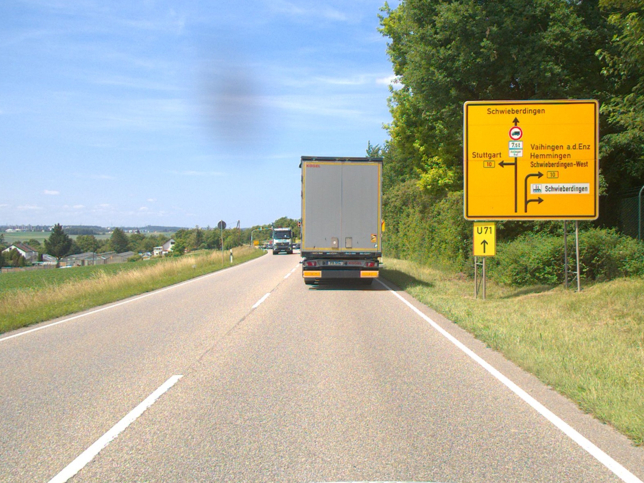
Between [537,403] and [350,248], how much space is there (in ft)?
45.3

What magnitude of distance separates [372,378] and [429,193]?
98.4 ft

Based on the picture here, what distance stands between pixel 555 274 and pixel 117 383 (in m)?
14.9

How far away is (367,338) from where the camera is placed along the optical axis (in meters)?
10.5

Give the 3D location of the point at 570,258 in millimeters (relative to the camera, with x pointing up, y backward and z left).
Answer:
(-486, -18967, -7305)

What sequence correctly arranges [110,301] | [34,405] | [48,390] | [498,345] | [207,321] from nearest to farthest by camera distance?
[34,405]
[48,390]
[498,345]
[207,321]
[110,301]

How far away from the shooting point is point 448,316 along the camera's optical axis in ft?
44.5

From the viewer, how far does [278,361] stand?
848 centimetres

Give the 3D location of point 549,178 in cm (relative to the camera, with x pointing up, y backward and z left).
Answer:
(158, -1713, -604)

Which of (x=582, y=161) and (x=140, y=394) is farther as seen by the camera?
(x=582, y=161)

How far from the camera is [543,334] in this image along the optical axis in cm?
1014

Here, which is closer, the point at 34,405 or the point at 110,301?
the point at 34,405

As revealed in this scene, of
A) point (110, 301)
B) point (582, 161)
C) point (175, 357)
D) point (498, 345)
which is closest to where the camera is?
point (175, 357)

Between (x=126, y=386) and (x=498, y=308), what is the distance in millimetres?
9403

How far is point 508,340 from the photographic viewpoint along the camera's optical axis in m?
9.52

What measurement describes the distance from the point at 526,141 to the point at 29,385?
13671 mm

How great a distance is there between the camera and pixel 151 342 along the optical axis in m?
10.4

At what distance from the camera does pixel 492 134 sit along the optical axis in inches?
681

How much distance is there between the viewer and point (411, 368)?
8.03 meters

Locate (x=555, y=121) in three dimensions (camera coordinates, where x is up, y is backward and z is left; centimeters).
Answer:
(301, -1711, -617)

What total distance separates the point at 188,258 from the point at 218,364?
36709mm

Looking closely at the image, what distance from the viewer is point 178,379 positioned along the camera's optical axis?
7368 mm

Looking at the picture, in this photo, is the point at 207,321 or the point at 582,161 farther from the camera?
the point at 582,161
